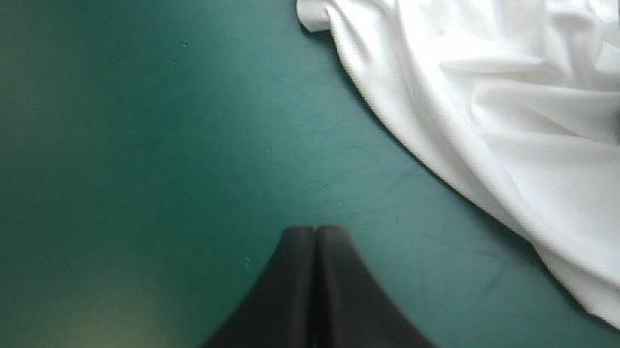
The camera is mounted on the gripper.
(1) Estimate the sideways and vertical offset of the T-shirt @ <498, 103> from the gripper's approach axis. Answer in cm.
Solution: It's 11.4 centimetres to the right and 4.0 centimetres down.
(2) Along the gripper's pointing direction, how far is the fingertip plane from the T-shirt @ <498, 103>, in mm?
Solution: I'd say 224 millimetres.
